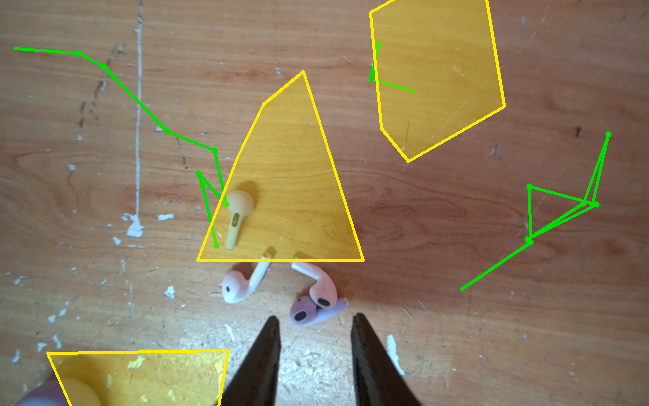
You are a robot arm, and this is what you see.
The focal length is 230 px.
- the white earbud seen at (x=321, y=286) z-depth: 5.1 inches.
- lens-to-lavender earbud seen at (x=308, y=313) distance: 4.8 inches.
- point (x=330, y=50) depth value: 5.6 inches.
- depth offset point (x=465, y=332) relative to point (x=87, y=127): -0.8 inches.
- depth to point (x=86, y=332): 5.6 inches.
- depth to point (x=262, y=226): 5.5 inches.
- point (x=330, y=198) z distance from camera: 5.4 inches.
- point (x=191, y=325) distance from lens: 5.4 inches.
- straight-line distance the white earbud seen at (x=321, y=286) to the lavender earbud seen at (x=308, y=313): 0.6 inches.
